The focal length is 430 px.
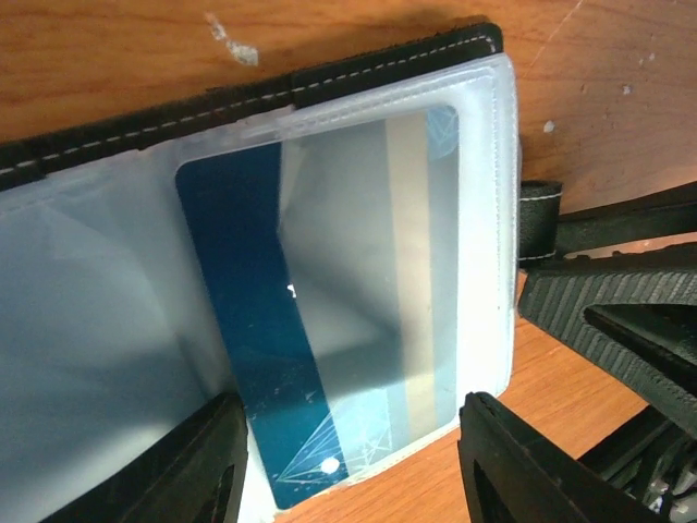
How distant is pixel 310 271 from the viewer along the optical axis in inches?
3.27

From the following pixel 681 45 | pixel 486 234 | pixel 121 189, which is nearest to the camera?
pixel 121 189

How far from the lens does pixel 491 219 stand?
0.097 m

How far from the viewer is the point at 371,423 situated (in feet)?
0.343

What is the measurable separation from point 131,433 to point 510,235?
92 mm

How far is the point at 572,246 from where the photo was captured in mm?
128

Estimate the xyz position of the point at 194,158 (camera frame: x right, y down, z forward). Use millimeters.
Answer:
(-24, -17, 69)

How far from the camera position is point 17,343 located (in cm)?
6.7

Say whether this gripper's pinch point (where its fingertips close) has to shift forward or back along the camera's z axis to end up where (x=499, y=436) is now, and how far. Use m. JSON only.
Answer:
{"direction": "back", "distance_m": 0.021}

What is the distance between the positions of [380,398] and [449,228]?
0.143 feet

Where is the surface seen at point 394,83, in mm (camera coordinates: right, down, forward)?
(9, -33, 78)

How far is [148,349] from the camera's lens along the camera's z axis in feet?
0.256

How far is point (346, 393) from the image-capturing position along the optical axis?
98 millimetres

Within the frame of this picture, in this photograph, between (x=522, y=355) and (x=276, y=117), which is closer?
(x=276, y=117)

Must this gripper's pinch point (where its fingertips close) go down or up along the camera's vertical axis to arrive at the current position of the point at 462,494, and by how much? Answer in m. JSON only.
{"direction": "down", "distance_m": 0.063}

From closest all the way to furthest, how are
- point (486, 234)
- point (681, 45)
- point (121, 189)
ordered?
1. point (121, 189)
2. point (486, 234)
3. point (681, 45)

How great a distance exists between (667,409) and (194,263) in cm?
11.9

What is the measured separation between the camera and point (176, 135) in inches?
2.74

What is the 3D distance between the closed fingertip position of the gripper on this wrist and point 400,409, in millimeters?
18

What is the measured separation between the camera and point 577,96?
130 mm

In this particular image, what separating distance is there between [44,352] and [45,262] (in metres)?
0.016

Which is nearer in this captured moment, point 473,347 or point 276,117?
point 276,117

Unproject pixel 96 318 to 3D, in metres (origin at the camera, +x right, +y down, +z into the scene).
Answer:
(-0.042, 0.009, 0.072)

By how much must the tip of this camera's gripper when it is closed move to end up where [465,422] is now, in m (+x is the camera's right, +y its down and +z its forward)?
(0.026, 0.002, 0.002)

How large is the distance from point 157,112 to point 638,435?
1.178ft

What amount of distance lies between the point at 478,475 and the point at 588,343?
49 millimetres

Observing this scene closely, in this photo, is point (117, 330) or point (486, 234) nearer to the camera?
point (117, 330)
